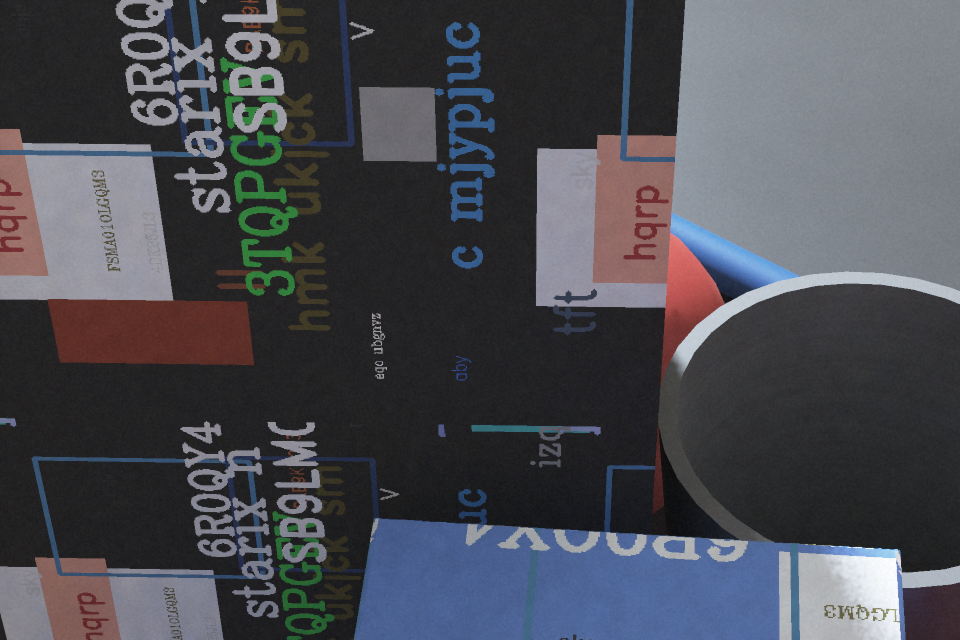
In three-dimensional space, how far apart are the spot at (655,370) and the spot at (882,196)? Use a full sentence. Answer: From the spot at (655,370) to the spot at (882,196) it is 26.9 centimetres.
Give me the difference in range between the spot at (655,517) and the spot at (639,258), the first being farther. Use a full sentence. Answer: How much farther the spot at (655,517) is than the spot at (639,258) from the camera: 19.1 centimetres.
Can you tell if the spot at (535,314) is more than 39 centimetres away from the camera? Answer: no
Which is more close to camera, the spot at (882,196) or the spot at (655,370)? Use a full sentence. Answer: Looking at the spot at (882,196) and the spot at (655,370), what sits nearer the lens is the spot at (655,370).
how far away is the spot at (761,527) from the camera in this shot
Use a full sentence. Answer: The estimated depth of the spot at (761,527) from the camera is 41.2 centimetres.
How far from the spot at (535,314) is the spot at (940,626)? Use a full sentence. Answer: The 3D distance between the spot at (940,626) and the spot at (535,314) comes to 8.7 centimetres.
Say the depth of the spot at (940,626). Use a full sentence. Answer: The spot at (940,626) has a depth from the camera of 34.1 centimetres.
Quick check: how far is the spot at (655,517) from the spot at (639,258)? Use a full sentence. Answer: The Euclidean distance from the spot at (655,517) to the spot at (639,258) measures 19.9 centimetres.
